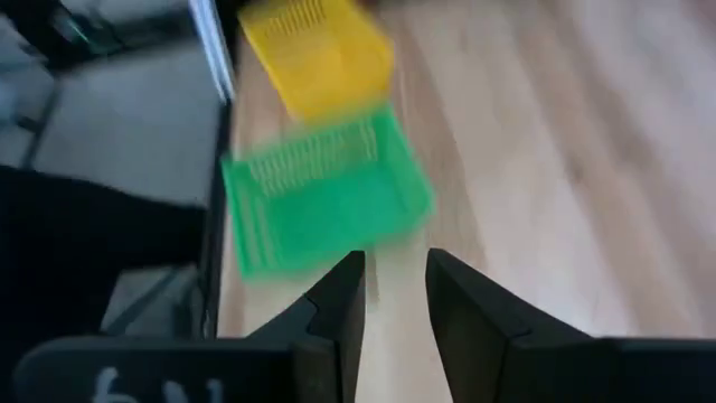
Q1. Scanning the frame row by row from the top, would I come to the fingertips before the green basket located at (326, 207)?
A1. no

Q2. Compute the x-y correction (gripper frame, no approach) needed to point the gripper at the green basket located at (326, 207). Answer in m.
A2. left by 0.044 and down by 0.071

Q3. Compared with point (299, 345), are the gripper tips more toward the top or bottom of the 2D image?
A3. top

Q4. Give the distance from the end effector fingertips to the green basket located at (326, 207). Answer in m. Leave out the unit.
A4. 0.243

